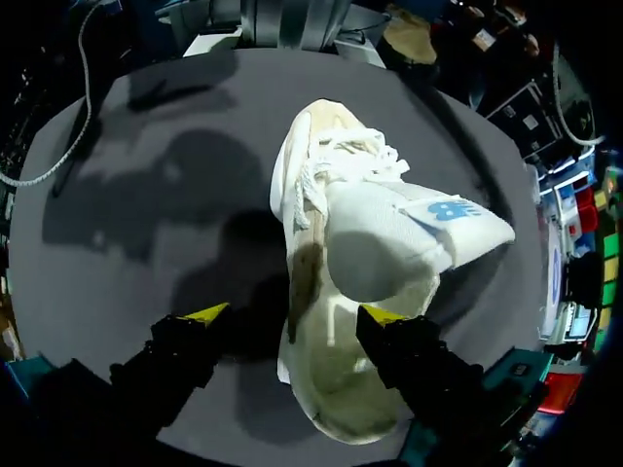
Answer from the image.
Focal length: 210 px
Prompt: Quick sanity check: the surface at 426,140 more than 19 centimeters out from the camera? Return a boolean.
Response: True

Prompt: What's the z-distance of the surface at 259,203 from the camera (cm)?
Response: Around 19.7 centimeters.

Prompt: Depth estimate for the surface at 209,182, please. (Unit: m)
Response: Around 0.192 meters.

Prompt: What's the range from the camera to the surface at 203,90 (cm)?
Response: Around 20.8 centimeters.

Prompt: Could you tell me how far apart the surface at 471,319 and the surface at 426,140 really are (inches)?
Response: Around 11.4 inches.

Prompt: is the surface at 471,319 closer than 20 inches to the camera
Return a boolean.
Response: True

